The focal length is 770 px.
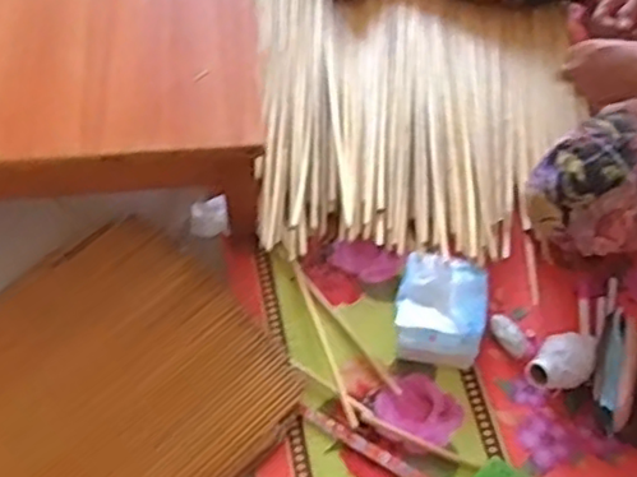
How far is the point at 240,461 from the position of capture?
91.8cm

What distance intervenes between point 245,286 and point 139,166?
0.248 m

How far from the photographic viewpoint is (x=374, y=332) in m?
1.004

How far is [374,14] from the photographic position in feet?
4.631

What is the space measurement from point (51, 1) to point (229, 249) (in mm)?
403

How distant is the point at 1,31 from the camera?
996mm

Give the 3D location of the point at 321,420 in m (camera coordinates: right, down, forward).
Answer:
(0.003, 0.220, 0.936)

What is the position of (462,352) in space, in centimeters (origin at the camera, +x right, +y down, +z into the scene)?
(18.3, 14.5, 98.2)

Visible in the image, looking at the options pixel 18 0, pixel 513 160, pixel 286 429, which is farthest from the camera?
pixel 513 160

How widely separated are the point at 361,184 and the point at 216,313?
0.289 meters

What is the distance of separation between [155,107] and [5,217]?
1.040 ft

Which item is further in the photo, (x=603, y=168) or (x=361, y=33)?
(x=361, y=33)

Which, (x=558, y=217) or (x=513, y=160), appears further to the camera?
(x=513, y=160)

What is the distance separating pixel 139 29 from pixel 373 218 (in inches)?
15.53

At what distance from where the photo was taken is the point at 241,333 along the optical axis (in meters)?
0.978

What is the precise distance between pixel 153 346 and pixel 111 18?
0.432 meters

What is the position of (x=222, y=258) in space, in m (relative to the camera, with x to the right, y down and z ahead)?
(-0.132, 0.027, 1.070)

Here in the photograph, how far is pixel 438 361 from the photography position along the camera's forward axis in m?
0.979

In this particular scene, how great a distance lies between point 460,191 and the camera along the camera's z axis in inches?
44.53

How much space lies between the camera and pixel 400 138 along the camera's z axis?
1180 mm

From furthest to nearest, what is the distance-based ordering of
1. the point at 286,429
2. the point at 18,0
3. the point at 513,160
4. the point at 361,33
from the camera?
the point at 361,33
the point at 513,160
the point at 18,0
the point at 286,429

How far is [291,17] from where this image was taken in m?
1.373
